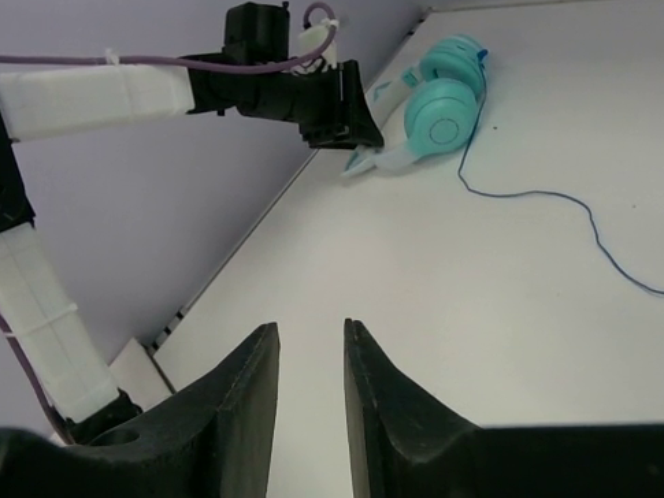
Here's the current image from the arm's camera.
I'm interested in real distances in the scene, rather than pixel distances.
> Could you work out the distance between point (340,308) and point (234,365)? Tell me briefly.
Roughly 49.9 centimetres in a straight line.
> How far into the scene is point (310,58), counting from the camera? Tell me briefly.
62.0 centimetres.
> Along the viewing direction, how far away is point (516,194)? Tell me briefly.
It's about 54.9 centimetres away.
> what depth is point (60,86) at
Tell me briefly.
It's about 46.7 centimetres away.
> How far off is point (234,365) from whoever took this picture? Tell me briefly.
I'd estimate 10.8 centimetres.
